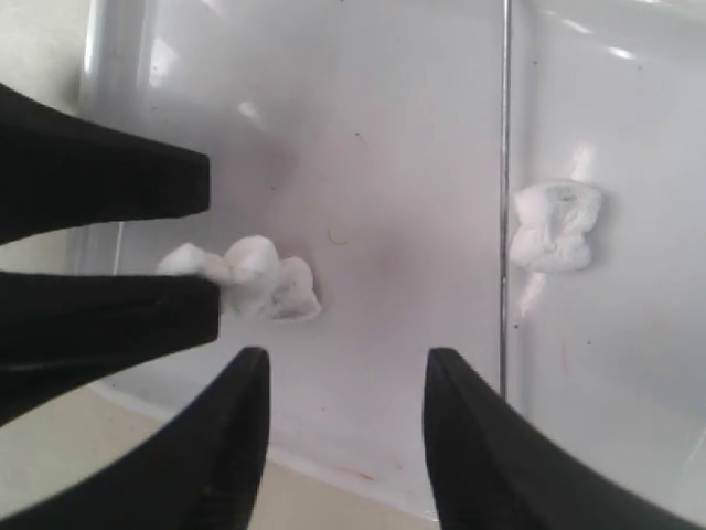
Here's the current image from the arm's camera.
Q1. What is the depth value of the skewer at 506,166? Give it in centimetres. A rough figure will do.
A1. 19

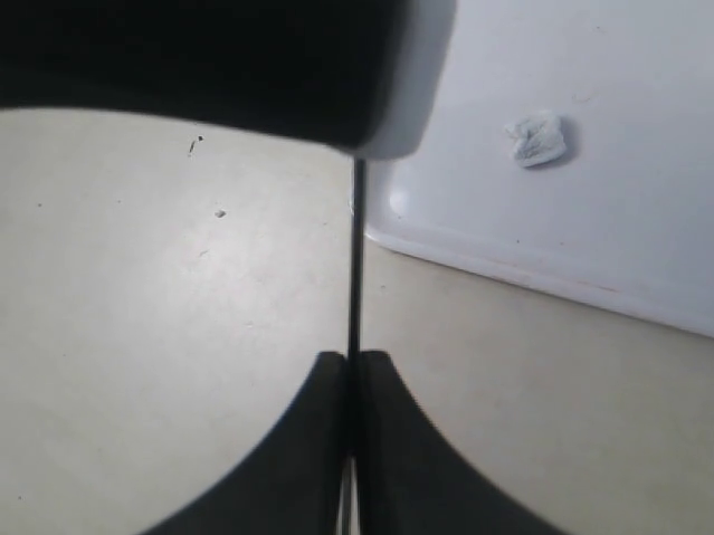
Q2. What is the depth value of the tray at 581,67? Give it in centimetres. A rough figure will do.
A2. 27

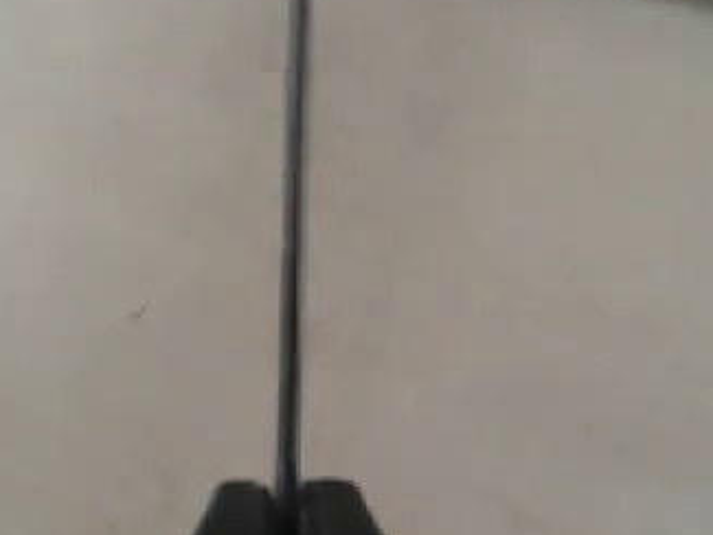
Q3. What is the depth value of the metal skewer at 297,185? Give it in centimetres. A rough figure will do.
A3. 23

